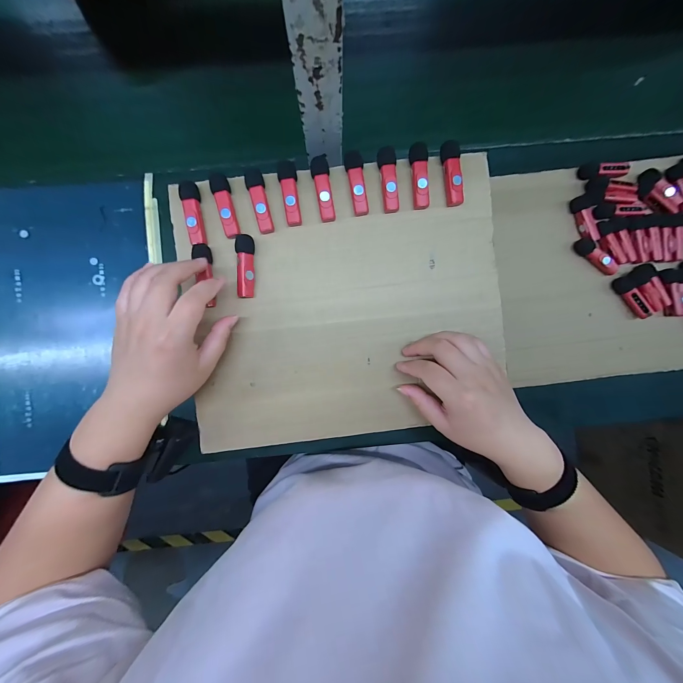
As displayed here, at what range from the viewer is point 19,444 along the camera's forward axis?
1.300 feet

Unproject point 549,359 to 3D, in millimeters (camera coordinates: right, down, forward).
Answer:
(345, 30, 478)

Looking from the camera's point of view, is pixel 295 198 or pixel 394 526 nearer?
pixel 394 526

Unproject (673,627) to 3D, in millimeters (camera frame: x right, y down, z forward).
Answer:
(236, 203, 204)

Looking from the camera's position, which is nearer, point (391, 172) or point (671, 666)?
point (671, 666)

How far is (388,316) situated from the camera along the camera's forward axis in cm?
32.2

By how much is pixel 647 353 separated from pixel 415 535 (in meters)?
0.44

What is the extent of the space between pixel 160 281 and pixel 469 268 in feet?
1.01

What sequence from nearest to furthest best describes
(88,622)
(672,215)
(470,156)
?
(88,622)
(470,156)
(672,215)

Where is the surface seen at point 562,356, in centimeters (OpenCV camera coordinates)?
(35.0, 2.4, 45.5)

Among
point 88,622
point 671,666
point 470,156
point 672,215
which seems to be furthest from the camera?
point 672,215

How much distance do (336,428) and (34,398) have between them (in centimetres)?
42.2

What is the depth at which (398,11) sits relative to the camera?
0.43 metres

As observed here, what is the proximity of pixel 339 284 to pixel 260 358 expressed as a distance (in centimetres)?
12.0

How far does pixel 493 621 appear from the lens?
6.78 inches

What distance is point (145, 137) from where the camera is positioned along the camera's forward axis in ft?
1.39

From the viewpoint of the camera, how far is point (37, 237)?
0.39m

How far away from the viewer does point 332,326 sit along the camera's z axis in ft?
1.06

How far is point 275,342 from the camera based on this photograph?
32.0cm

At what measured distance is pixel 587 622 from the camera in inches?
7.25

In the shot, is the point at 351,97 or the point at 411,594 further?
the point at 351,97

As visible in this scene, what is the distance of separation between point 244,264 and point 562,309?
462 millimetres

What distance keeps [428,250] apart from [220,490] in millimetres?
1045
